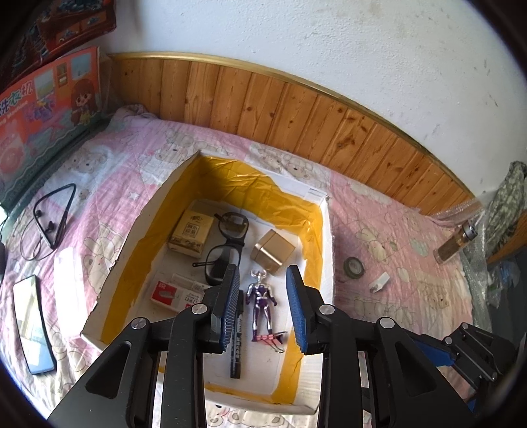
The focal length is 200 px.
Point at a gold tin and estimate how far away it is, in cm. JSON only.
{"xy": [272, 252], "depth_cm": 30.6}
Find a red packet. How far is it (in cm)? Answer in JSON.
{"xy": [165, 293], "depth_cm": 24.7}
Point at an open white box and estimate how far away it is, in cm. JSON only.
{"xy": [329, 250], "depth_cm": 24.3}
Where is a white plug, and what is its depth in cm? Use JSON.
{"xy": [379, 283], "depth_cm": 34.4}
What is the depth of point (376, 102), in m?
0.427
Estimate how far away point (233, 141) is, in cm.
54.1
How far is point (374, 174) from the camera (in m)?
0.591
